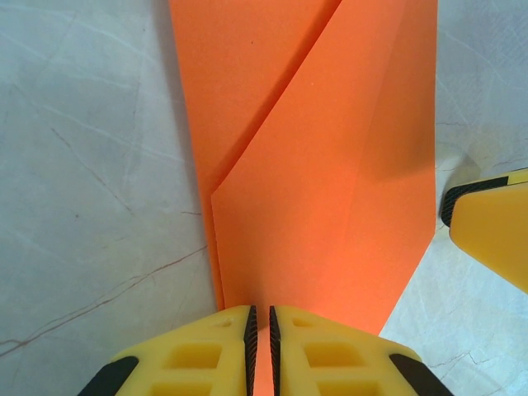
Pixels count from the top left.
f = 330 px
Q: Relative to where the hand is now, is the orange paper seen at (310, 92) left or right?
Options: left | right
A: right
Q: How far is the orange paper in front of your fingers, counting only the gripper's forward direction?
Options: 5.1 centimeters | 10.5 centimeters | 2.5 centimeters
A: 2.5 centimeters
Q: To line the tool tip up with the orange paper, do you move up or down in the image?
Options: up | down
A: up
